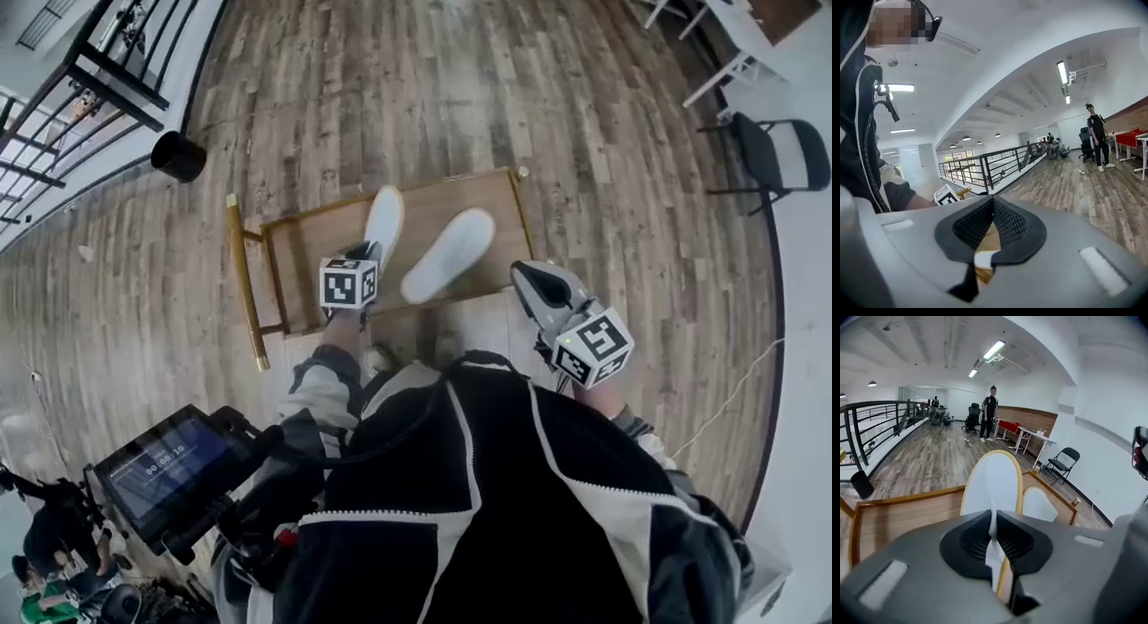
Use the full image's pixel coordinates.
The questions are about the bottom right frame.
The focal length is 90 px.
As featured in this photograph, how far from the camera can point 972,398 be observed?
447.8 centimetres

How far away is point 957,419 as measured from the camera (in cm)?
500.7

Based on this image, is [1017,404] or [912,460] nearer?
[912,460]

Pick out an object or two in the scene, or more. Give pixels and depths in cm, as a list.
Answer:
- person (991, 411): 236.5 cm

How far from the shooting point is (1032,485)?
14.17 inches

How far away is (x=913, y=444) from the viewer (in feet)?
5.366

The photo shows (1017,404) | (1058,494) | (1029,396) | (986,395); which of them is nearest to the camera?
(1058,494)

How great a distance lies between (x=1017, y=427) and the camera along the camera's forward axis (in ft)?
7.831

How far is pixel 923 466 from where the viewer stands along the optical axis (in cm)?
119.2

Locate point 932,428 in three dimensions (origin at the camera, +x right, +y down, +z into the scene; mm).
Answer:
(-2420, -1608, 2929)

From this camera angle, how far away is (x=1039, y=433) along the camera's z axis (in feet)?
7.011

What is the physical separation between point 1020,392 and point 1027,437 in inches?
78.84

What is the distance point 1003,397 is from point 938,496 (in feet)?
15.966

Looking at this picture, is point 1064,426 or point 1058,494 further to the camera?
point 1064,426

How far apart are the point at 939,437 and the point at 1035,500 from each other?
291.2cm

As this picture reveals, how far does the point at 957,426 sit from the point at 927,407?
2.927 m

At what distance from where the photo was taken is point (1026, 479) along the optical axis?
1.278ft

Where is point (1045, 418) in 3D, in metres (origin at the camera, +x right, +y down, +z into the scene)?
(1.509, -1.486, 2.177)
